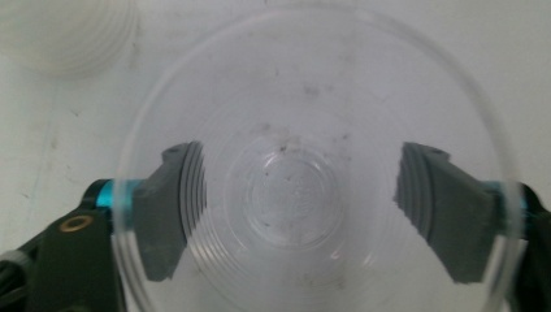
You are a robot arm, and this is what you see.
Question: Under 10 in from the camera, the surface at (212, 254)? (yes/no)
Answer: yes

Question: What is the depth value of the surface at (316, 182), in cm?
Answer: 14.2 cm from the camera.

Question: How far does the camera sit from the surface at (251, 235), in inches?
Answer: Maybe 5.4 in.

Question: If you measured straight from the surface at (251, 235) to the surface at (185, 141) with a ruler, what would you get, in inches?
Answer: Looks like 2.3 in.

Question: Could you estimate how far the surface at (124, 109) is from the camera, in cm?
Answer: It's 14.8 cm away.

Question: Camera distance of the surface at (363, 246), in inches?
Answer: 5.4 in or so.

